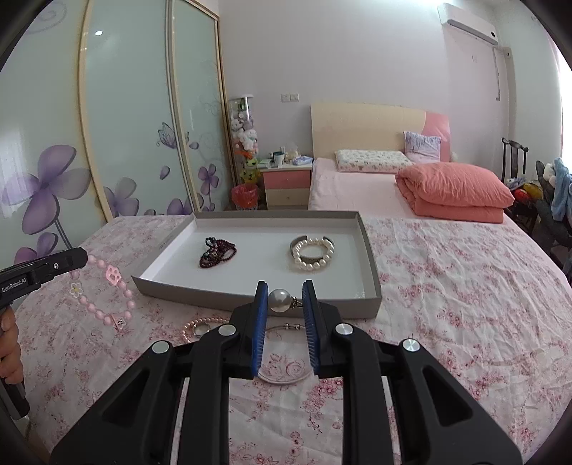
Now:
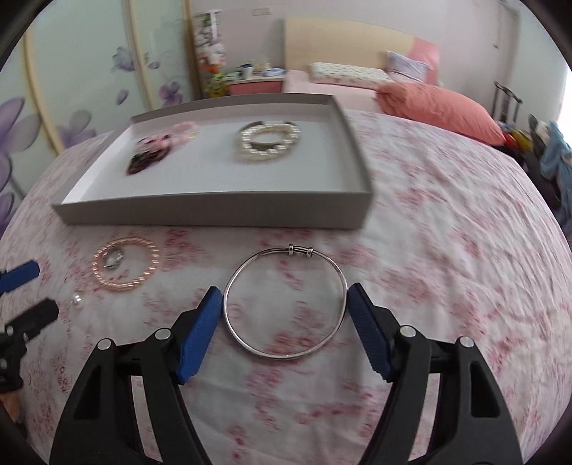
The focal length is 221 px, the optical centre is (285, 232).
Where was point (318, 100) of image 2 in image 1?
[347, 215]
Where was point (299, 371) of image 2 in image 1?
[335, 398]
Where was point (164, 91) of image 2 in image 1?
[202, 172]
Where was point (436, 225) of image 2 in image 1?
[428, 309]
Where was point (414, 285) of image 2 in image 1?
hidden
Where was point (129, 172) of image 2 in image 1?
[201, 265]
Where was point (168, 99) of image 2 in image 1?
[206, 180]
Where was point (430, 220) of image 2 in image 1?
[424, 306]
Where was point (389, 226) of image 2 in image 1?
[393, 314]
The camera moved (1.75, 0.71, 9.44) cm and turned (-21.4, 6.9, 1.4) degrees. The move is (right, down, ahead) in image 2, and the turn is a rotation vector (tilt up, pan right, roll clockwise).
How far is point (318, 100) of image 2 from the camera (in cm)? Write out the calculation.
In image 1: (347, 215)
Lens distortion: too large to triangulate
Depth: about 25.3 cm
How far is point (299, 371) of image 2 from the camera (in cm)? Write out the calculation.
In image 1: (335, 398)
Lens distortion: too large to triangulate
Depth: about 9.5 cm
